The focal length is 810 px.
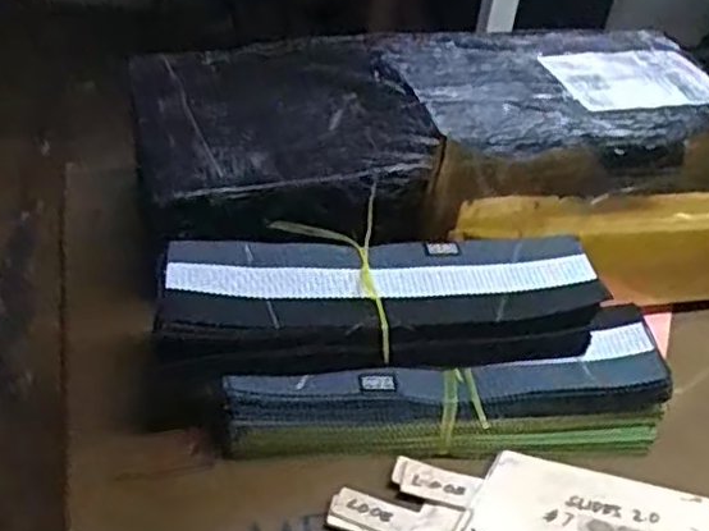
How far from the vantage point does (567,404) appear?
0.512 meters

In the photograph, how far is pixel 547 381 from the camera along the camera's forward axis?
1.665 ft

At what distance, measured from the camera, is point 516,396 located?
1.654 ft

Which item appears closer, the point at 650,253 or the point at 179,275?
the point at 179,275

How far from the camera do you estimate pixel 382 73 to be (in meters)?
0.685

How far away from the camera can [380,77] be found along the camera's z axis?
685 millimetres

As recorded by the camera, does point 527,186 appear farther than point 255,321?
Yes

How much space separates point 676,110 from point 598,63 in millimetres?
82

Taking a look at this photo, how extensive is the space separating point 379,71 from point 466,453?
1.099 feet

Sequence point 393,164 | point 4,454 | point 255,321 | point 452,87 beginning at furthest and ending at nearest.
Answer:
1. point 4,454
2. point 452,87
3. point 393,164
4. point 255,321

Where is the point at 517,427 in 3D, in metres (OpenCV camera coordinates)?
(0.106, 0.106, 0.520)

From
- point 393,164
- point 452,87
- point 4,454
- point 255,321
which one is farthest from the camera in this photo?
point 4,454

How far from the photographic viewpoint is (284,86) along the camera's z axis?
69.2 centimetres

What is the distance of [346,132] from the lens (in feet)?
2.057

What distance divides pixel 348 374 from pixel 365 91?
0.900 ft

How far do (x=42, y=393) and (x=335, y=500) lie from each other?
4.364ft

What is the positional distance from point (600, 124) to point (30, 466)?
110.7cm

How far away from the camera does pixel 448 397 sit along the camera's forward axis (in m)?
0.502

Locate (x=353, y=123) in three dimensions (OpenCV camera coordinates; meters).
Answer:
(0.000, -0.108, 0.623)

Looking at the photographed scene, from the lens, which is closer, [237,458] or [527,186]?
[237,458]

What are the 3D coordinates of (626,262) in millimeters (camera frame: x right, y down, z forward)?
(209, -2, 616)

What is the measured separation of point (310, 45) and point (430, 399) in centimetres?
37.8

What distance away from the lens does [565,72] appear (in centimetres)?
69.7
